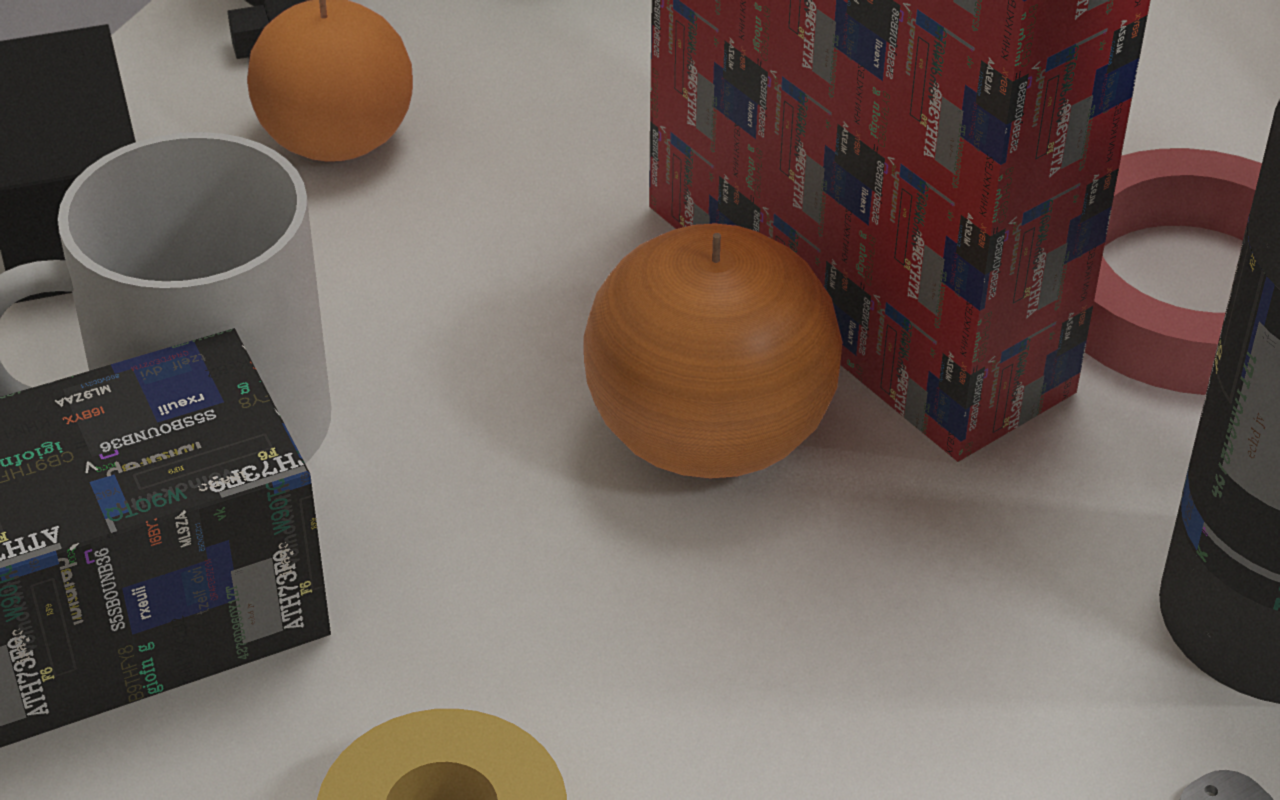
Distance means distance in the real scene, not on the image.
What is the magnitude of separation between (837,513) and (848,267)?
0.084m

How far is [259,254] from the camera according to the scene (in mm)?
789

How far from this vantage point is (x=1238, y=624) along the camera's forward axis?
0.698 metres

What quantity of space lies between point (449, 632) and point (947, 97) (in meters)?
0.224

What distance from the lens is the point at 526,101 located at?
3.049 ft

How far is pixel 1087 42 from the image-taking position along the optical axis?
2.261ft

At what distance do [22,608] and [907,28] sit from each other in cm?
31.0

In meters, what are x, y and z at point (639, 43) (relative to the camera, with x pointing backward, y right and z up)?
(-0.958, 0.000, 0.146)

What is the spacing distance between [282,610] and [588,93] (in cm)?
30.3

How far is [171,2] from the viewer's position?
97.7 cm

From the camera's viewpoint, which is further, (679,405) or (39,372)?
(39,372)

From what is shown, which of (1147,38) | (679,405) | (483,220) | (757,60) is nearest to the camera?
(679,405)

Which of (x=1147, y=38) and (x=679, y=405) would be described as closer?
(x=679, y=405)

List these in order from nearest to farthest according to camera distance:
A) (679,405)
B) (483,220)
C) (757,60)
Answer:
(679,405) → (757,60) → (483,220)

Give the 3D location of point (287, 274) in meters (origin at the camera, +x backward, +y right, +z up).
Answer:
(-0.729, -0.110, 0.039)

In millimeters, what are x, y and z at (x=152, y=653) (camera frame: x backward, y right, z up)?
(-698, -145, -75)

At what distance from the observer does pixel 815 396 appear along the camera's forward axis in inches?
29.29

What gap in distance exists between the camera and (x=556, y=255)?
2.826ft

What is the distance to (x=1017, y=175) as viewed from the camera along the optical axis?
70.6 centimetres

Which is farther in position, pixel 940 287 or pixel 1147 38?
pixel 1147 38

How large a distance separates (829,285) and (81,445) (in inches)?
10.31

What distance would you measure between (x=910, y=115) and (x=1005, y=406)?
115 millimetres

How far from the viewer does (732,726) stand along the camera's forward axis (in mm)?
704
